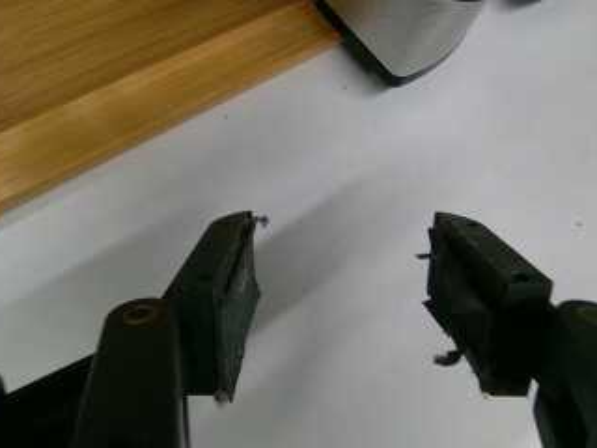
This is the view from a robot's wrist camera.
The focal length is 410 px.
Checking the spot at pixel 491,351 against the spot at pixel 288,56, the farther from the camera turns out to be the spot at pixel 288,56.
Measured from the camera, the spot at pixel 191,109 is 148 mm away.
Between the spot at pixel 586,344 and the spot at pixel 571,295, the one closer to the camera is the spot at pixel 586,344.
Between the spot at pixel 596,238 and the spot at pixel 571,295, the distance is 33 mm.
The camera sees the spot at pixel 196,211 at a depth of 147 mm.
